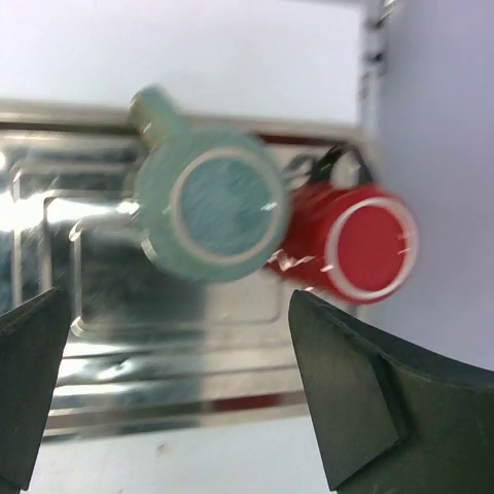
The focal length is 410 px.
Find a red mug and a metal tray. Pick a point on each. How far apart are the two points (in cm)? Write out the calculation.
Red mug: at (350, 244), depth ~ 27.2 cm
Metal tray: at (165, 352), depth ~ 34.0 cm
Difference in the image plane ~ 15.7 cm
Depth difference = 34.0 - 27.2 = 6.8 cm
Distance = sqrt(difference in the image plane**2 + depth difference**2) = sqrt(15.7**2 + 6.8**2) = 17.1 cm
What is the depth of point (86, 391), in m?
0.329
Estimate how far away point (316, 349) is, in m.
0.119
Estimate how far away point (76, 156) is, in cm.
30.4
